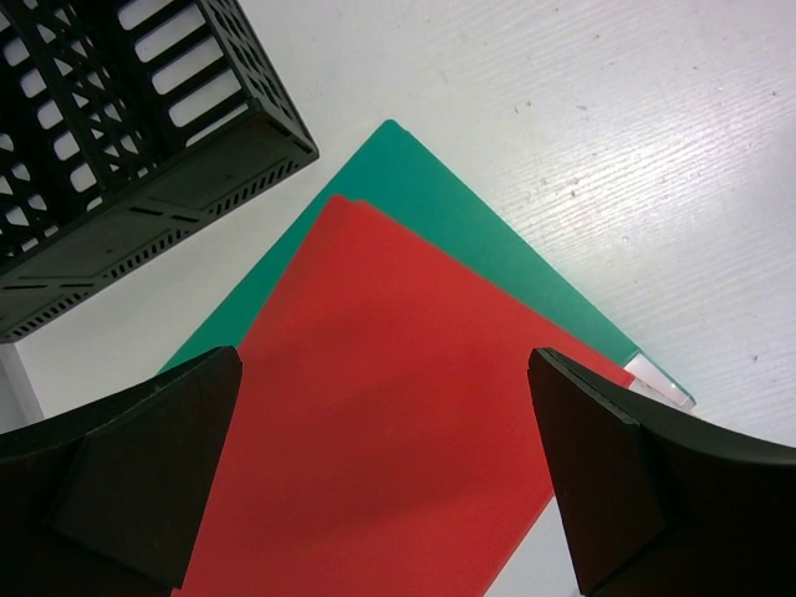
If pixel rows were numbered from the bottom of the photo upward, which of the red folder at (x=382, y=469) or the green folder at (x=393, y=173) would sit on a higher-numbered row?
the green folder
If y counts upward from the bottom of the image, does max(y of the green folder at (x=393, y=173), y of the red folder at (x=382, y=469)) equal the y of the green folder at (x=393, y=173)?
yes
